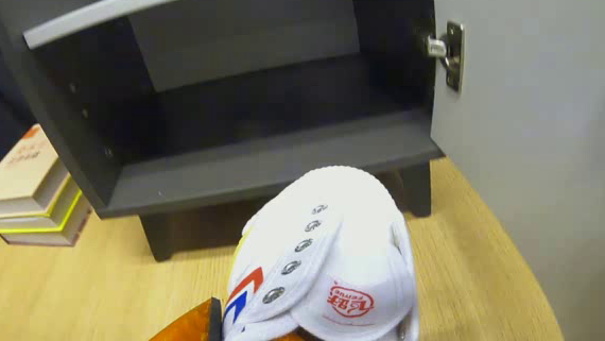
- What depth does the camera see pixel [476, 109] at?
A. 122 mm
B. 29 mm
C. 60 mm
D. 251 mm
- D
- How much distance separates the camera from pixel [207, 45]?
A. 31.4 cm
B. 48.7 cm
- B
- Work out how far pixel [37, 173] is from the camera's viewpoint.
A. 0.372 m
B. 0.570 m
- A
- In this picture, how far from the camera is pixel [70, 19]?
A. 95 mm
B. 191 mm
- B
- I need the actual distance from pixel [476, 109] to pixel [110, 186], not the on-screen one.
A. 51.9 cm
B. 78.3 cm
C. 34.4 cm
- C
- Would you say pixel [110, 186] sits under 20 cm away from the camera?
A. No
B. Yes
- A
